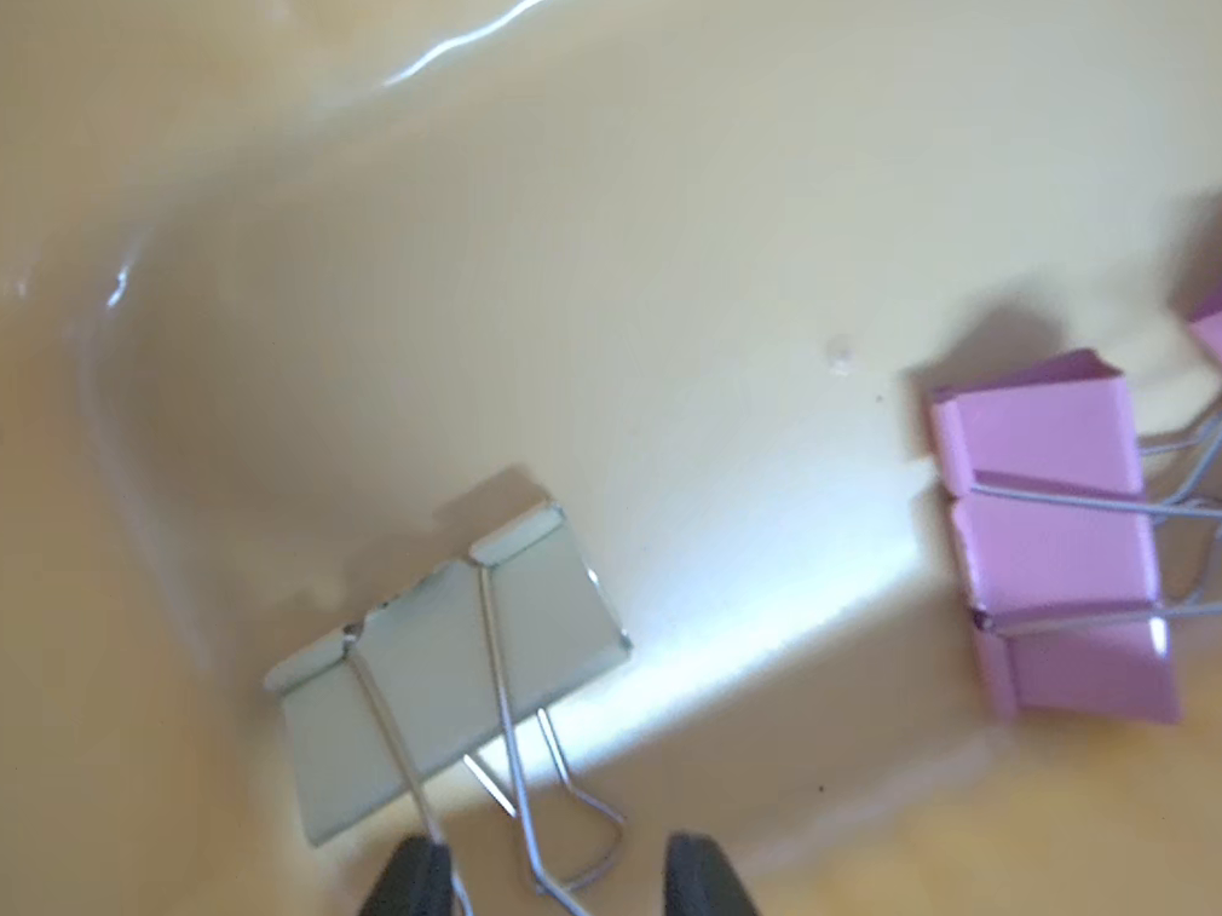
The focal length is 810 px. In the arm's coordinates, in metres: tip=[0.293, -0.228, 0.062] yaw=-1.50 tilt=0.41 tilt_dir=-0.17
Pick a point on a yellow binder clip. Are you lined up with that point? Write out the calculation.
Yellow binder clip: at (453, 672)
Spot straight below the gripper: (529, 729)
Gap right in the image ≈ -0.011 m
Gap up in the image ≈ 0.008 m
Image right, in the arm's axes = (cos(yaw), sin(yaw)) = (cos(-1.50), sin(-1.50)) = (0.071, -0.997)
Image up, in the arm's axes = (-sin(yaw), cos(yaw)) = (0.997, 0.071)
Move = gap right * image right + gap up * image up = -0.011 * (0.071, -0.997) + 0.008 * (0.997, 0.071) = (0.007, 0.012) m
Target = tip + move = (0.293, -0.228) + (0.007, 0.012) = (0.300, -0.216) m
Distance to move = sqrt(0.007^2 + 0.012^2) = 0.014 m
Lined up (within 0.02 m)? 0.014 < 0.02, so yes
